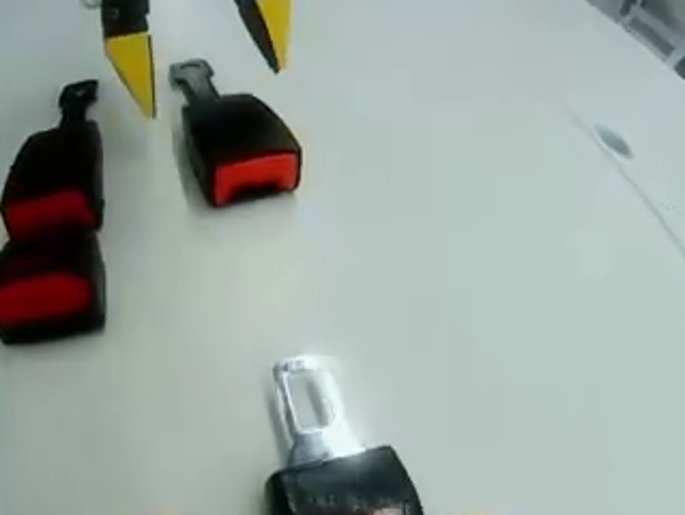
> Depth check: which is nearer the camera, the spot at (499, 196) or the spot at (505, 361)?
1) the spot at (505, 361)
2) the spot at (499, 196)
1)
> Give me the range from the camera to the spot at (149, 114).
1) 21 cm
2) 14 cm
1)
> Check whether the spot at (598, 419) lies at a greater depth than the spot at (310, 67).
1) No
2) Yes
1)
> Along the viewing direction, how far away is the spot at (574, 166)?
1) 103 cm
2) 170 cm
3) 62 cm
4) 38 cm
4)
